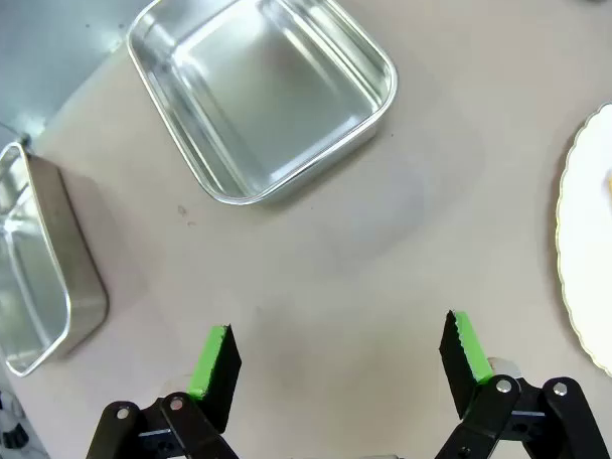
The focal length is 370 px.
What is the direct line distance between pixel (x=570, y=414) and pixel (x=468, y=186) in centimetres?

18cm

Which is farther out, pixel (x=468, y=186) or pixel (x=582, y=445)?

pixel (x=468, y=186)

Is pixel (x=318, y=124) nearer the camera than pixel (x=570, y=414), or is it the reverse?

pixel (x=570, y=414)

camera to pixel (x=0, y=259) distance pls
In centimetres, please.

29cm

Camera distance of pixel (x=291, y=69) in centimetres?

25cm

what depth is pixel (x=333, y=38) at
In centimetres, please.

24cm

What is the direct line distance between pixel (x=0, y=259) and pixel (x=291, y=69) in centimetres?

36cm

